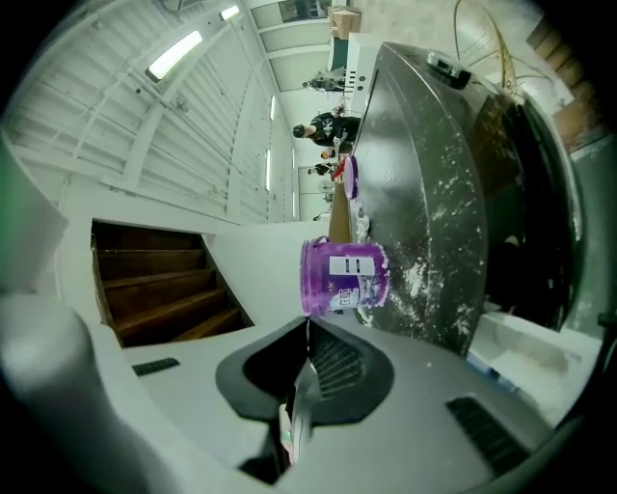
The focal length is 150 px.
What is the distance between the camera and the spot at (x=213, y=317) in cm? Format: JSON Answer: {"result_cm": 119}
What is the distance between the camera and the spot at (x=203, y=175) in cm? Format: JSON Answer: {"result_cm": 176}
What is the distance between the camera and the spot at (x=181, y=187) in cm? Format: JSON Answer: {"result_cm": 140}
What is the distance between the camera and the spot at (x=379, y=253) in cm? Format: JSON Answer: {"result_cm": 27}
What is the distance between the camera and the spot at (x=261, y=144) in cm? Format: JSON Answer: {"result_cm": 346}
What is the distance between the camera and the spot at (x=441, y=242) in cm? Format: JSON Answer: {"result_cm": 12}
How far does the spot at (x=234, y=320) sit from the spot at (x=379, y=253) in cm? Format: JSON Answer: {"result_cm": 165}
